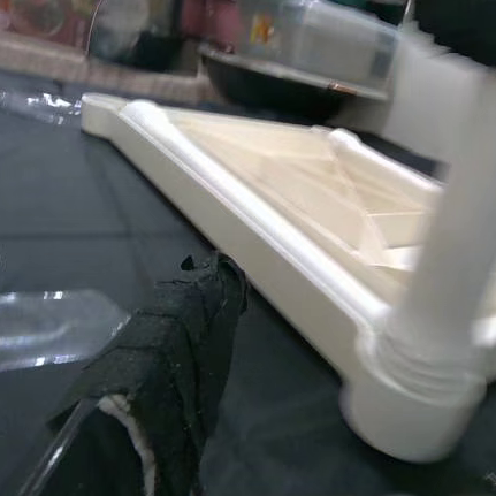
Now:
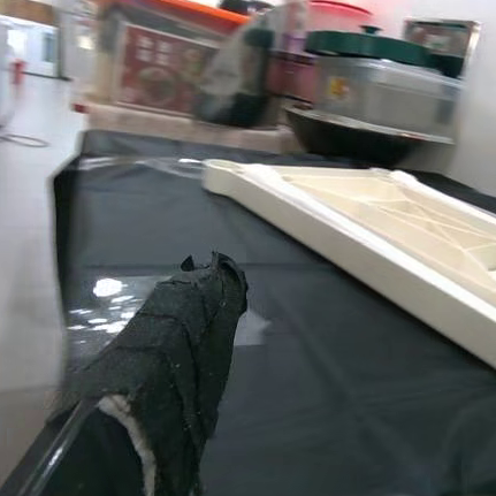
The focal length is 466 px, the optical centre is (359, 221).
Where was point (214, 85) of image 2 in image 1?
[114, 18]
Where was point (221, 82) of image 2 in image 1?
[122, 14]
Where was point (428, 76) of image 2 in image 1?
[364, 20]
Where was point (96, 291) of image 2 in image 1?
out of view
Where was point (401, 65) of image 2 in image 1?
[334, 4]
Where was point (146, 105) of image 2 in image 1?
[25, 35]
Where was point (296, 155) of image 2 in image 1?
[213, 106]
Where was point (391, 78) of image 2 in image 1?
[323, 20]
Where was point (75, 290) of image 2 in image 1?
out of view
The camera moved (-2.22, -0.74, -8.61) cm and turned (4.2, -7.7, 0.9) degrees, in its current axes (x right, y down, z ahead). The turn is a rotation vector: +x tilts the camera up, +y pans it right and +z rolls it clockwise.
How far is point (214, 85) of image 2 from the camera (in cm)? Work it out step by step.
Same point in image 1: (114, 18)
Lens distortion: small
Without the rotation = (114, 18) rotated by (-4.2, 7.7, -0.9) degrees = (192, 71)
Parallax in x = 192 - 214 = -22 px
Pixels from centre = 192 - 359 = -167 px
Depth = (focal length * move right - pixels from centre * move ahead) / parallax = (466 * (-2.22) - (-167) * (-8.61)) / (-22) = (-1034.52 - 1437.87) / (-22) = -2472.39 / (-22) = 112.4 cm
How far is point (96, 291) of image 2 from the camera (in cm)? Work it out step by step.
Same point in image 1: out of view, so can't triangulate
Depth by eye ≈ 33.1 cm
